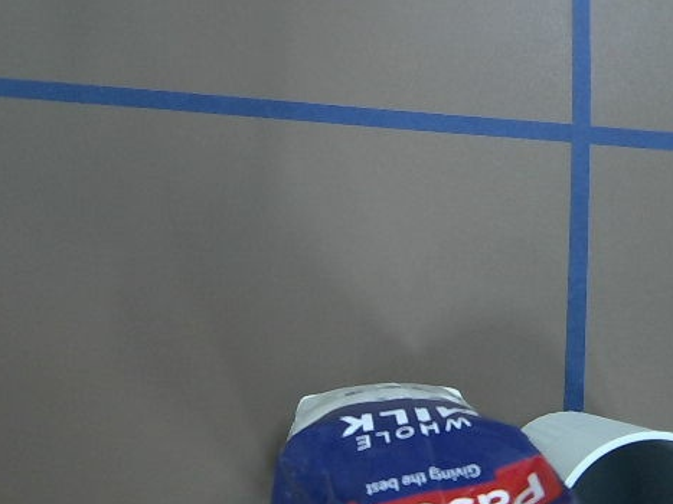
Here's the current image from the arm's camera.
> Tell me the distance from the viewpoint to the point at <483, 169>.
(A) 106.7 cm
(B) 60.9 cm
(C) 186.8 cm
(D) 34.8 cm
D
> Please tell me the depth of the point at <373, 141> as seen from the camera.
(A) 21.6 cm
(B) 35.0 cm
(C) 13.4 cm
B
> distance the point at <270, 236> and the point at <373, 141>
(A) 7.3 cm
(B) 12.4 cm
A
